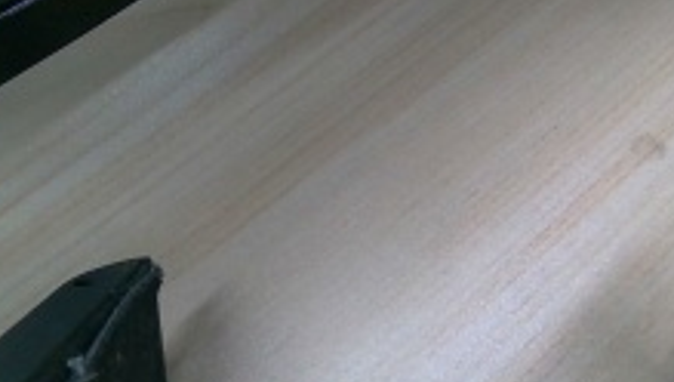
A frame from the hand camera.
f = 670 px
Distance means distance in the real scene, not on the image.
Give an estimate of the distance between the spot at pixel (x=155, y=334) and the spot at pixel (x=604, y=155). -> About 3.4 in.
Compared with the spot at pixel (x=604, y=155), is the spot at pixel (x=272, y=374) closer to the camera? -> Yes.
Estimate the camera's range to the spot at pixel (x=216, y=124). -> About 5.1 in.
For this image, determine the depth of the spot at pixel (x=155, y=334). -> About 3.5 in.
